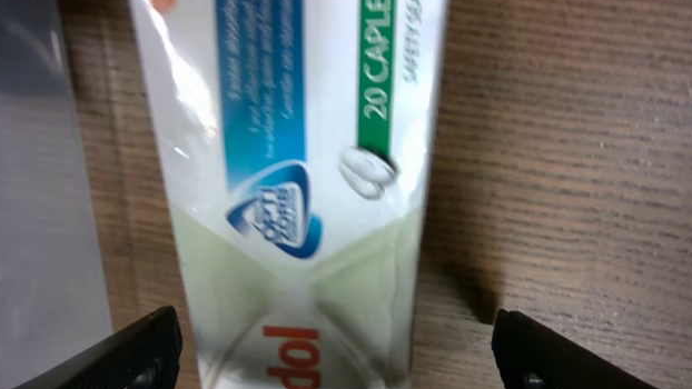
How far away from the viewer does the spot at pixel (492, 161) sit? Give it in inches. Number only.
3.4

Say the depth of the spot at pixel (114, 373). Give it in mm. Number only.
67

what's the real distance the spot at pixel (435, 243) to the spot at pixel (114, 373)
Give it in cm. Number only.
7.6

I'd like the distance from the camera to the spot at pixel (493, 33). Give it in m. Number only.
0.078

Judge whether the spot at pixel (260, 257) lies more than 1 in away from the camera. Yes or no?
yes

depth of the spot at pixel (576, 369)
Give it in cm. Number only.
6.5

